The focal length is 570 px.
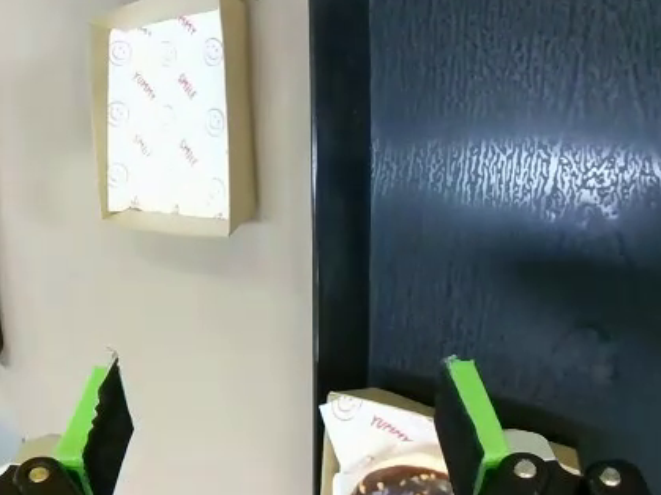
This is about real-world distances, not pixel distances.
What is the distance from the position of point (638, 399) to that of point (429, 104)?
0.168 m

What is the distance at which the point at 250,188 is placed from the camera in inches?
13.05

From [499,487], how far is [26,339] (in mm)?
617

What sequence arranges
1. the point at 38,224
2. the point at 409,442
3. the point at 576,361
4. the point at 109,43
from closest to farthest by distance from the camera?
the point at 576,361 < the point at 409,442 < the point at 109,43 < the point at 38,224

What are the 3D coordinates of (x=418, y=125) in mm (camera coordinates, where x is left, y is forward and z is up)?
(-43, 266, 57)

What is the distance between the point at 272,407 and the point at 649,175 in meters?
0.269

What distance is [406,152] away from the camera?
0.272 m

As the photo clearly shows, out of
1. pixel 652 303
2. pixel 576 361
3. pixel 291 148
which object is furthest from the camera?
pixel 291 148

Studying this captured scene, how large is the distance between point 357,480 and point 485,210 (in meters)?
0.154

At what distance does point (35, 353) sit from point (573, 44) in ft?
1.937

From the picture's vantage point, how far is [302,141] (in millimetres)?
315

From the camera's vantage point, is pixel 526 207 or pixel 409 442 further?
pixel 409 442

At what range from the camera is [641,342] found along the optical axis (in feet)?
0.737

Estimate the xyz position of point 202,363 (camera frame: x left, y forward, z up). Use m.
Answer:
(0.092, 0.403, -0.085)

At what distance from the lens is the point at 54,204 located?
482mm

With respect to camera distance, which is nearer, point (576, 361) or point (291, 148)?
point (576, 361)

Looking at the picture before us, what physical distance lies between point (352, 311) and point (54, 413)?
1.471 ft

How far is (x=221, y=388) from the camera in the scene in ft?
1.301

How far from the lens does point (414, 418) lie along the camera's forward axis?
26.7 cm

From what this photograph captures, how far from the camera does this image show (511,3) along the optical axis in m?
0.229

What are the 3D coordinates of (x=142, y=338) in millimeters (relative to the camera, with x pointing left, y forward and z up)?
(150, 439, -74)

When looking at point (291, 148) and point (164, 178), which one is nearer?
point (291, 148)

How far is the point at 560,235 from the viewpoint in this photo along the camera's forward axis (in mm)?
238
